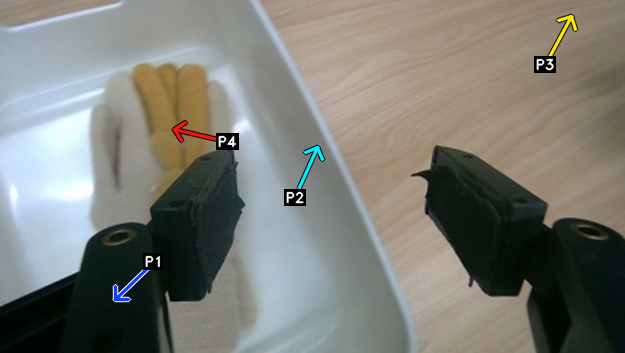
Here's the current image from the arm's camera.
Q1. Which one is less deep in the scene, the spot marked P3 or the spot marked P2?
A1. the spot marked P2

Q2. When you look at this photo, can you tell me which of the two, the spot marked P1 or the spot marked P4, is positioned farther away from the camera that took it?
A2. the spot marked P4

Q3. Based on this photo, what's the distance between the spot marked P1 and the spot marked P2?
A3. ~21.8 cm

